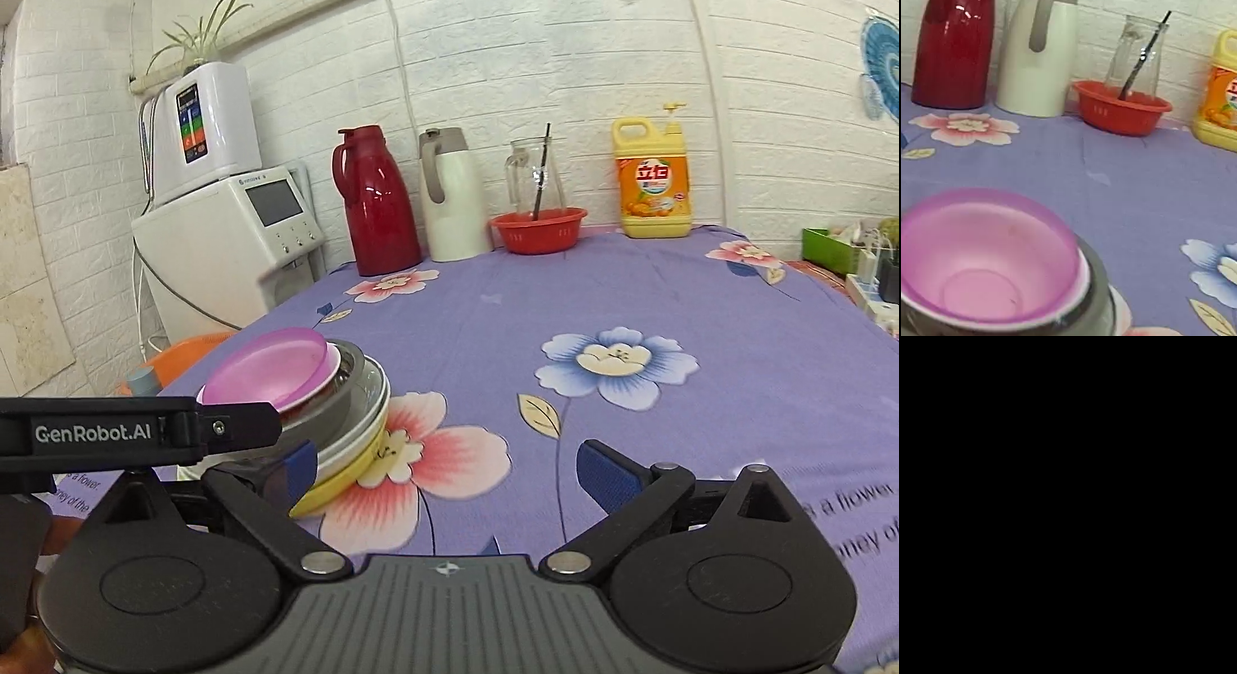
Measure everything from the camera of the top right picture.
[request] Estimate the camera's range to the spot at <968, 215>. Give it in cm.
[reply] around 25.8 centimetres
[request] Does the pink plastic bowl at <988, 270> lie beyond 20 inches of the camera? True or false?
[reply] false
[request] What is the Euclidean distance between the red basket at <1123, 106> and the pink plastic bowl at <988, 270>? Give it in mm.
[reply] around 529 millimetres
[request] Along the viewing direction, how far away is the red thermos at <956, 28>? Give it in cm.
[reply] around 71.3 centimetres
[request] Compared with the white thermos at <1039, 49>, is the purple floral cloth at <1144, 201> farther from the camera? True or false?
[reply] false
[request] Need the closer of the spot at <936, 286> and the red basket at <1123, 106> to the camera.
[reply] the spot at <936, 286>
